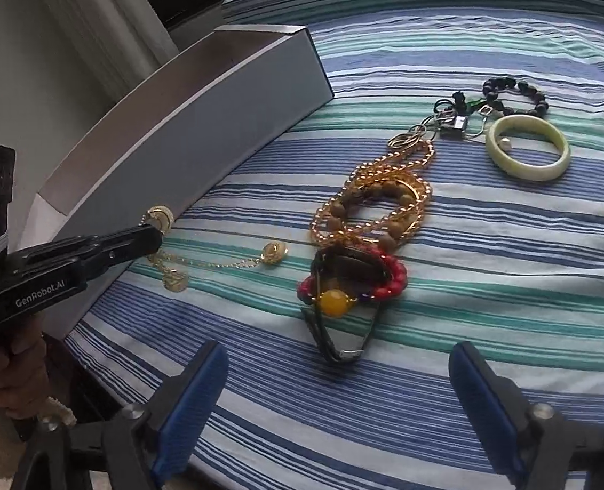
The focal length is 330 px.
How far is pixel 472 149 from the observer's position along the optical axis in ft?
0.818

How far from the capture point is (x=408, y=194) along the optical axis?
244 mm

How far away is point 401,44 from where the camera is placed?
1.323ft

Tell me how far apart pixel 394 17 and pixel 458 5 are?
5.08 inches

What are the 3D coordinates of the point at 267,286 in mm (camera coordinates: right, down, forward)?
(-28, 33, 258)

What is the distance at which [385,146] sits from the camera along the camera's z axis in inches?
11.50

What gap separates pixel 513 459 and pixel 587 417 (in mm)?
132

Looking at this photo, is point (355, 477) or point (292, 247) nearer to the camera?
point (355, 477)

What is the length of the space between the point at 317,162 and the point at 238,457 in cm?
26.6

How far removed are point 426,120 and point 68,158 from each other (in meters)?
0.595

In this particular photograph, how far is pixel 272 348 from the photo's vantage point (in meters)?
0.226

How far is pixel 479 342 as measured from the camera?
0.169 m

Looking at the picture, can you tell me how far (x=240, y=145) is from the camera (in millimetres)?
353

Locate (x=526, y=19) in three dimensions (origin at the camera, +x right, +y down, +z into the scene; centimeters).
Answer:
(34.8, -37.2, 34.2)

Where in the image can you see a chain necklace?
[214,263]

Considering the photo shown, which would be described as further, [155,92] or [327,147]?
[155,92]

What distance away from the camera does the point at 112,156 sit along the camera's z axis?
539 mm
